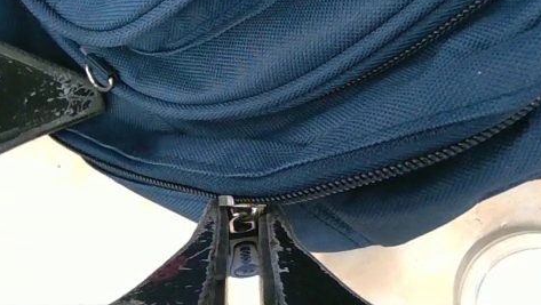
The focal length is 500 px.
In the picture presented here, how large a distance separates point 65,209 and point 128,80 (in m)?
0.105

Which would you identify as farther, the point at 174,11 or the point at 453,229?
the point at 453,229

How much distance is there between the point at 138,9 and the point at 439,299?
0.457 feet

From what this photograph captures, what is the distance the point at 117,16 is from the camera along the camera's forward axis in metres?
0.133

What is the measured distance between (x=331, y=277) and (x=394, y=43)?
5.7 cm

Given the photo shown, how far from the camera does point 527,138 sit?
0.411 feet

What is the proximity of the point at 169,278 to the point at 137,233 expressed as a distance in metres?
0.131

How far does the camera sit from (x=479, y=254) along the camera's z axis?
0.173 metres

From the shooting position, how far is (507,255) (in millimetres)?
170

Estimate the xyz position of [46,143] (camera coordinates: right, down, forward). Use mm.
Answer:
(-106, -4, 231)

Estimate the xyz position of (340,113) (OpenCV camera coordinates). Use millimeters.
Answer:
(18, -10, 130)

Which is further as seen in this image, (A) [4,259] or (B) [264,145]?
(A) [4,259]

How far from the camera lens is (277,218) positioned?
128 mm

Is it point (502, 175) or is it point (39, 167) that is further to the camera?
point (39, 167)

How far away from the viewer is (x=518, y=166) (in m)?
0.130

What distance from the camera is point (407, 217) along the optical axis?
0.149 meters

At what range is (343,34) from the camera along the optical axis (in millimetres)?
116

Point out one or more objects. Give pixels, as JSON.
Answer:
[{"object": "white ring", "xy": [533, 272]}]
